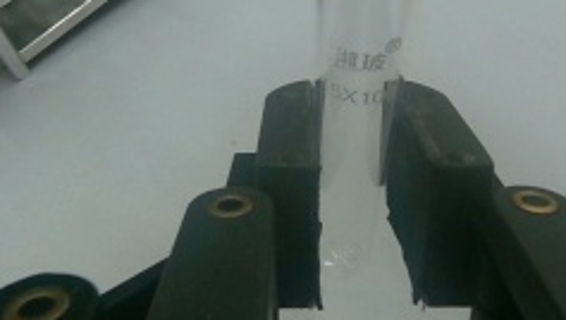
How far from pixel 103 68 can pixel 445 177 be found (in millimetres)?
213

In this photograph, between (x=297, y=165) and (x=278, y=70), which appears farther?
(x=278, y=70)

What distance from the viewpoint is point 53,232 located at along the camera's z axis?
0.20m

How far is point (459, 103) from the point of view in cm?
21.7

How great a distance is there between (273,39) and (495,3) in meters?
0.11

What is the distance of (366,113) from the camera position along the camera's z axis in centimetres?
8.2

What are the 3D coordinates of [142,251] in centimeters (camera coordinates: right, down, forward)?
(-5.0, 3.3, 19.2)

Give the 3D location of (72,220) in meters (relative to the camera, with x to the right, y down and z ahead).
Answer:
(-0.079, 0.023, 0.203)

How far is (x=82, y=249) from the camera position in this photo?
0.640ft

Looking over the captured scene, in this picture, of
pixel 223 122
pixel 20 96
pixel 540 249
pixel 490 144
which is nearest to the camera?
pixel 540 249

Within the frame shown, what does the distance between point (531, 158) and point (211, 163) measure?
0.414 ft

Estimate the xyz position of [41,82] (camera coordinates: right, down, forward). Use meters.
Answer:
(-0.113, -0.037, 0.250)

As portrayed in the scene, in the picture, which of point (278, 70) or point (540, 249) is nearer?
point (540, 249)

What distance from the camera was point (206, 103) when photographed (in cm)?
23.1

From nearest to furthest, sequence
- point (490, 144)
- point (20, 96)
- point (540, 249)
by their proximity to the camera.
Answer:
point (540, 249) → point (490, 144) → point (20, 96)

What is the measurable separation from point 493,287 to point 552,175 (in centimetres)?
13.8

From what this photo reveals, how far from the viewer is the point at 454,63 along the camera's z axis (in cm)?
23.1

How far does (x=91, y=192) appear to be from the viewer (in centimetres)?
21.0

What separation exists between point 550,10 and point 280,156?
226 millimetres

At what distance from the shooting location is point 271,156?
3.11 inches

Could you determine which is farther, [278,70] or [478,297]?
[278,70]

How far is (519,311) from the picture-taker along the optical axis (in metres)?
0.07

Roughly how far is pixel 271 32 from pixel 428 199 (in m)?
0.19
